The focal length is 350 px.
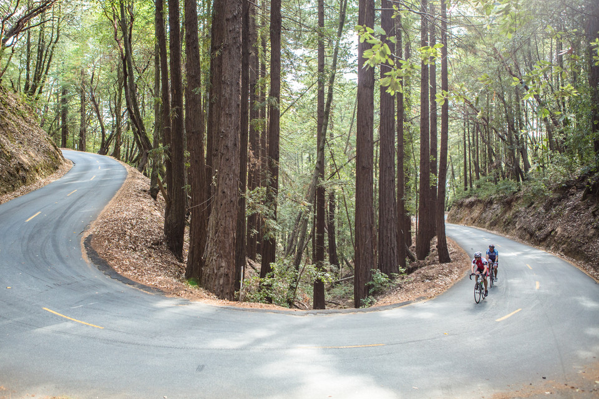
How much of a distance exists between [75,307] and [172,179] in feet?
24.3

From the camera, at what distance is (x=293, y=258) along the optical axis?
1866cm

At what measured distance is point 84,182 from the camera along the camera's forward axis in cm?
2270

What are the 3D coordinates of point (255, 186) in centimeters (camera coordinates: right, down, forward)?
(-236, -69, 1878)

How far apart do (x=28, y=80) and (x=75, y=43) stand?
17.5 feet

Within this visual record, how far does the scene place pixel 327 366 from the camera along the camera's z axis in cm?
529

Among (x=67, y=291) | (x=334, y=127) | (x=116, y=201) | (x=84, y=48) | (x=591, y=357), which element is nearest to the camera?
(x=591, y=357)

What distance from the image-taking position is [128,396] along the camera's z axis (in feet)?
14.0

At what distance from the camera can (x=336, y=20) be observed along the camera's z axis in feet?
53.0

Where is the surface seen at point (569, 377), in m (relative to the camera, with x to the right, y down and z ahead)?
(4.18, 2.76, 5.43)

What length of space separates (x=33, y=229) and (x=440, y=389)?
15.1m

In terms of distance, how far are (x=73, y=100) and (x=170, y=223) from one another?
118ft

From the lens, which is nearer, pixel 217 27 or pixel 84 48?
pixel 217 27

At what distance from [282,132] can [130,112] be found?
10.8 m

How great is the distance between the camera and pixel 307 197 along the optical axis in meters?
16.3

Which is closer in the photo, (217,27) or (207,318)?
(207,318)

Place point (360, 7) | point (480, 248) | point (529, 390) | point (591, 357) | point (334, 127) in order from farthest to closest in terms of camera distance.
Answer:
point (334, 127) → point (480, 248) → point (360, 7) → point (591, 357) → point (529, 390)

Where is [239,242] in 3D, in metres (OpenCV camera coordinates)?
(-2.29, 1.62, 13.31)

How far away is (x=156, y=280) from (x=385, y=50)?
10.0 meters

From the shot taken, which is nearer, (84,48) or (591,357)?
(591,357)

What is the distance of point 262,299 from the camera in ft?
43.3

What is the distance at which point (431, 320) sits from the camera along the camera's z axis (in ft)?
27.5

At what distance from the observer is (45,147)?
24.1m
